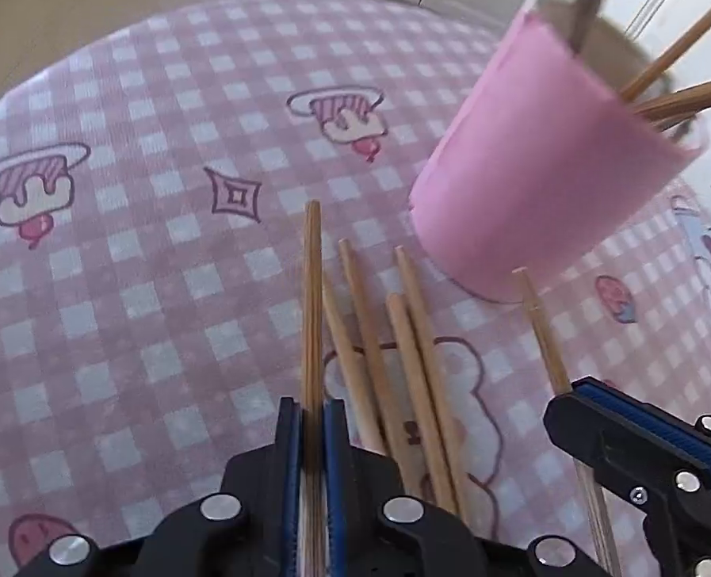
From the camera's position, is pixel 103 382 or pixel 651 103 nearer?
pixel 651 103

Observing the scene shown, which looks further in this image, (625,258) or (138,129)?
(625,258)

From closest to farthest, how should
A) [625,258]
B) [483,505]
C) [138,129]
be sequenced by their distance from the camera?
1. [483,505]
2. [138,129]
3. [625,258]

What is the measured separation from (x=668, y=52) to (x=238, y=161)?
18.8 cm

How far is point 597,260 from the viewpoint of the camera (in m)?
0.245

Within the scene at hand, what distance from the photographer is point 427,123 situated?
25.1 cm

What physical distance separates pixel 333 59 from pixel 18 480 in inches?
9.96

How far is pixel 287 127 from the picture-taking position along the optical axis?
0.720ft

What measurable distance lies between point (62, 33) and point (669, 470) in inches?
64.02

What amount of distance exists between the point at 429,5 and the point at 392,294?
176.8 cm

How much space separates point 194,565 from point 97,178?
16.6 cm

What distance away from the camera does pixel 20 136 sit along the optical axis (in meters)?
0.174

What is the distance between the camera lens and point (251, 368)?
162 mm

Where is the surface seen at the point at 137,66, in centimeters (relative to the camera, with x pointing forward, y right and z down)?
(21.3, -10.9, -11.4)

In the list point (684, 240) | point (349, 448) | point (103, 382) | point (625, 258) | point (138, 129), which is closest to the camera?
point (349, 448)

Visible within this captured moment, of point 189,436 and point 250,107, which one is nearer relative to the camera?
point 189,436

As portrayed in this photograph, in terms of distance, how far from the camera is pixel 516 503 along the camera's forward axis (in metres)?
0.167

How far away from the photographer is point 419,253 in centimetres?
20.8

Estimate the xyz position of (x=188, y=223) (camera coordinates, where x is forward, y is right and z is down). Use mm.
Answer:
(180, -64, -25)

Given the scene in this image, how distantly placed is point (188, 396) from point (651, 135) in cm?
16.4

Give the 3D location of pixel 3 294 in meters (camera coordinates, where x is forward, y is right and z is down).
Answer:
(0.143, -0.126, 0.002)

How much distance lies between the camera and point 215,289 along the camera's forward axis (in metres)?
0.171

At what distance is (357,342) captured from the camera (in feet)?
0.584
